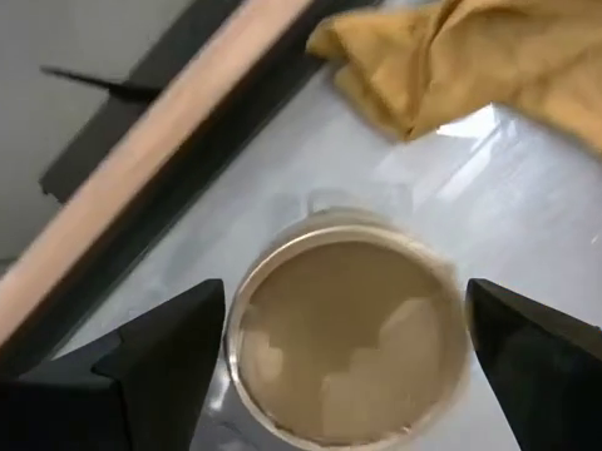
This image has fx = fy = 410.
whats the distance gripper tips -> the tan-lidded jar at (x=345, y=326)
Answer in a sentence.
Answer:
I'd put it at 1.2 centimetres.
